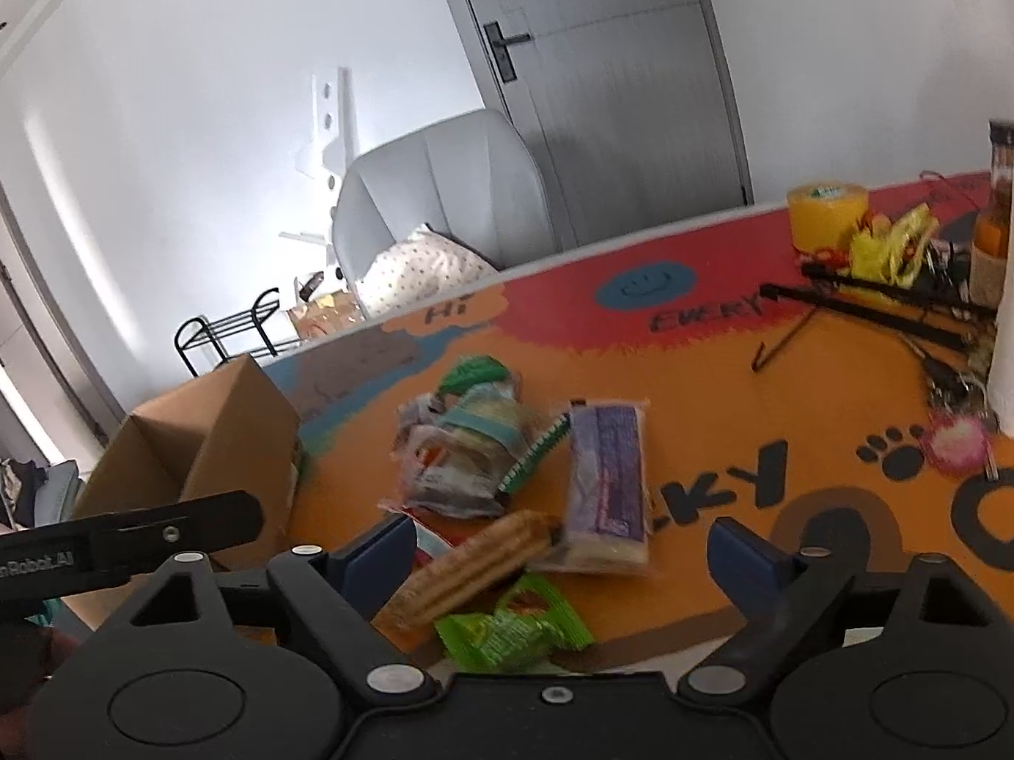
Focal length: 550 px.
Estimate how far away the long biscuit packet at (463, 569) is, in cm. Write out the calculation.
Actual size: about 2.6 cm
Endpoints: (449, 550), (481, 594)
Size in pixels = sqrt((481 - 449)^2 + (594 - 550)^2) = 54 px
Depth = focal length * actual size / size in pixels = 550 * 2.6 / 54 = 26.5 cm
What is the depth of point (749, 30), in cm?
133.0
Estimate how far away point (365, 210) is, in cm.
108.9
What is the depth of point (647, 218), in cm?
204.6
